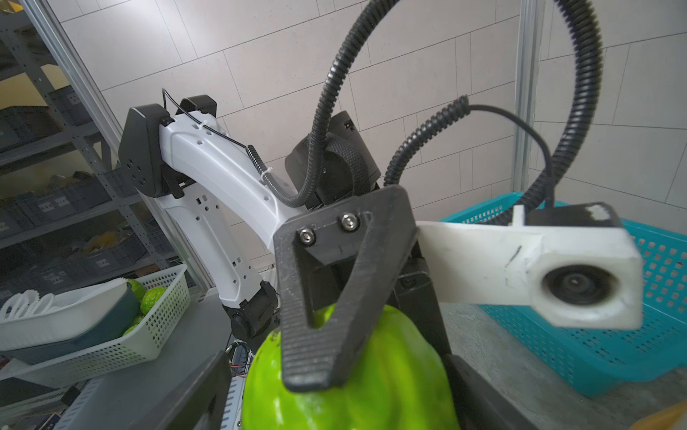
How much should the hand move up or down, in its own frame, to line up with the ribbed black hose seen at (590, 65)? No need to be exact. Up 100 millimetres
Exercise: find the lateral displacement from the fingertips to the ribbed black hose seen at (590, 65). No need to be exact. Right 113 millimetres
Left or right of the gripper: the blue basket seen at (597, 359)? Right
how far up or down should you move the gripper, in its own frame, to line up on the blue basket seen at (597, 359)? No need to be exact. Down 132 millimetres
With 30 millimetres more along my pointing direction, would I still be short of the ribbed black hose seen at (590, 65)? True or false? True
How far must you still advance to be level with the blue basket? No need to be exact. 104 millimetres
